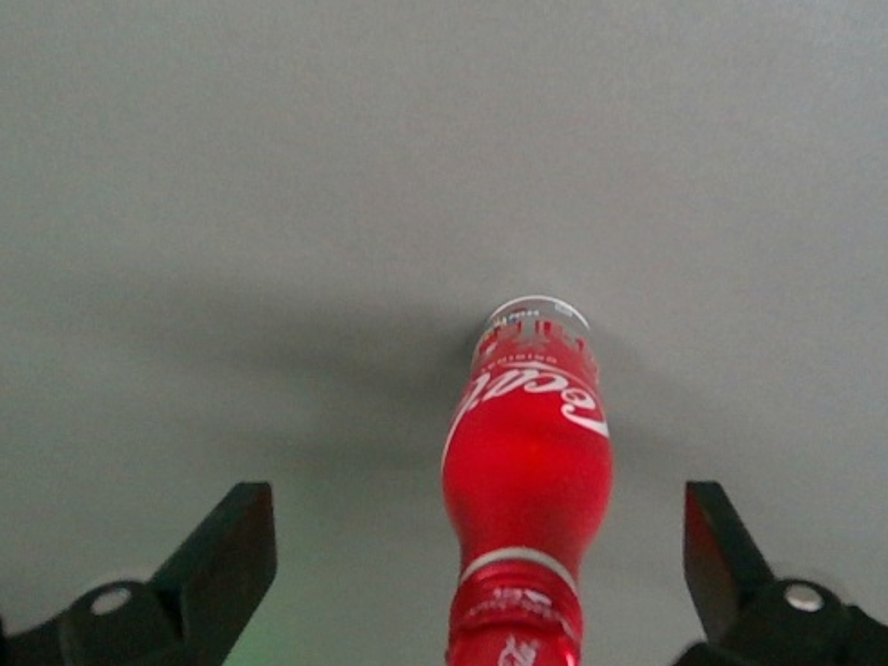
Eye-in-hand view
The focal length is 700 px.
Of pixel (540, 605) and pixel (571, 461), pixel (571, 461) is lower.
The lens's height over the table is three hundred seven millimetres.
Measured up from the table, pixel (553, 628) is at two hundred millimetres.
